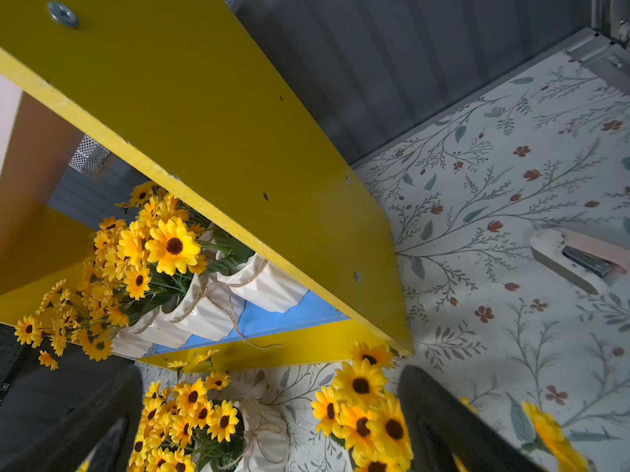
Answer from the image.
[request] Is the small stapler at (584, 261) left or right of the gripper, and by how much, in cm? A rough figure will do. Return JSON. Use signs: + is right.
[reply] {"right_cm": 28}
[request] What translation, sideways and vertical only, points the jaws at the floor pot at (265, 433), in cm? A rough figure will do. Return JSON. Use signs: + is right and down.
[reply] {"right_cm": -2, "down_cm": 28}
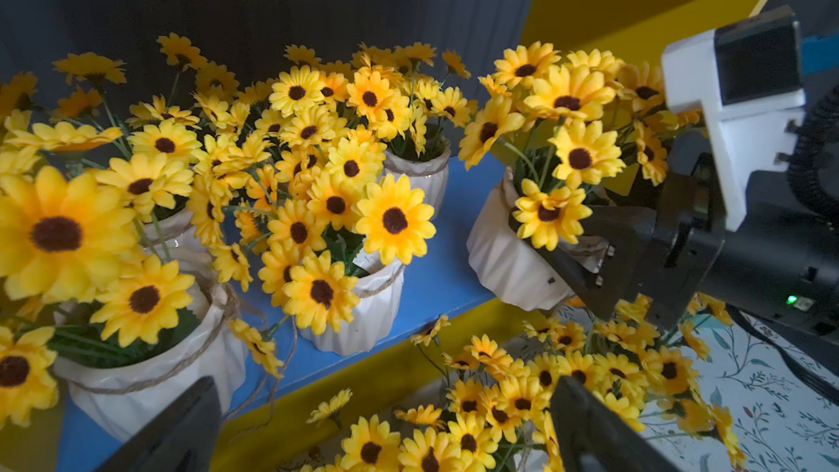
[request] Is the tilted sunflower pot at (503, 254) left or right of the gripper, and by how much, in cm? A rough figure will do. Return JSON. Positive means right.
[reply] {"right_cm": 9}
